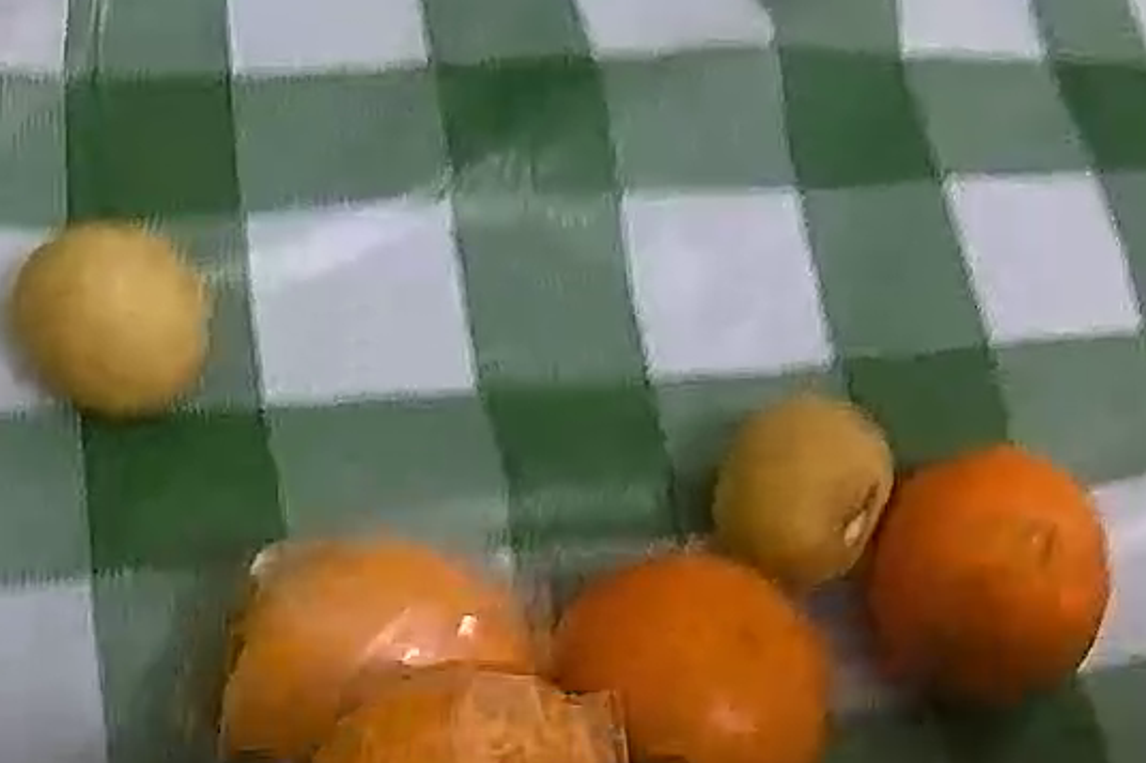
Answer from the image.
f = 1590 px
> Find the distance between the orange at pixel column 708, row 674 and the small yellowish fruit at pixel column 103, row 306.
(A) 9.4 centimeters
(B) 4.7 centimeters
A
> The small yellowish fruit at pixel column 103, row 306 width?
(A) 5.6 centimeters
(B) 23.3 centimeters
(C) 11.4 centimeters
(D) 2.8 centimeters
D
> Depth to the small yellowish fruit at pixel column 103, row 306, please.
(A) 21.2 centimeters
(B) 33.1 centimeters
A
